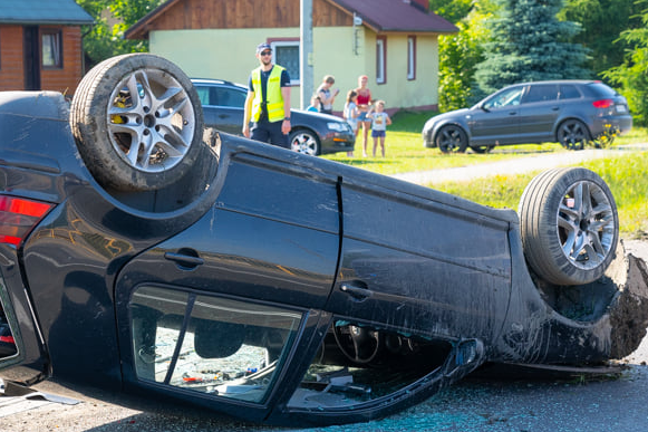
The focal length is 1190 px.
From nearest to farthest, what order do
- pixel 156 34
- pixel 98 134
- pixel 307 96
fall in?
pixel 98 134, pixel 307 96, pixel 156 34

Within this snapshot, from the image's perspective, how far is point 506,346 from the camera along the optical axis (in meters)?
5.80

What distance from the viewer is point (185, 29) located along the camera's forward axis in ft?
136

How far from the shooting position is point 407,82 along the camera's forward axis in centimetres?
4361

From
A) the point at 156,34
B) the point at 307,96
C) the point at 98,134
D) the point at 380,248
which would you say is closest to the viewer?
the point at 98,134

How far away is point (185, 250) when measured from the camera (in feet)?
15.5

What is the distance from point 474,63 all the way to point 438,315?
126ft

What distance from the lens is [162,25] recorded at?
42.0 m

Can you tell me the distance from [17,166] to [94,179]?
294mm

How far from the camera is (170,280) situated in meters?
4.71

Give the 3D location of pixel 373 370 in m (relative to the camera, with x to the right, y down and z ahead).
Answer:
(0.25, 0.79, 6.13)

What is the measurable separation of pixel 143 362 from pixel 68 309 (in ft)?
1.31

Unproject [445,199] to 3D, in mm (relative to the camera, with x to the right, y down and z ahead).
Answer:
(565, -77, 5575)

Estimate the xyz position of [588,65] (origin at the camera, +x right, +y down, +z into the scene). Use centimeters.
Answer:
(1005, -572, 4602)

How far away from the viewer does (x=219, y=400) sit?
496 cm

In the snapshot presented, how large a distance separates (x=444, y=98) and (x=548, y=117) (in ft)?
59.8

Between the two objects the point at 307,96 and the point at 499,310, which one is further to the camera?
the point at 307,96

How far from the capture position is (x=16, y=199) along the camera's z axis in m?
4.39

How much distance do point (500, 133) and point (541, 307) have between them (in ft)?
67.6

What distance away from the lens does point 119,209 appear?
4548 millimetres

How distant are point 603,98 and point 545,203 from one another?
20646mm

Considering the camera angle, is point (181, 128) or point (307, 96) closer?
point (181, 128)

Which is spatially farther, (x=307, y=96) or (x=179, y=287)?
(x=307, y=96)
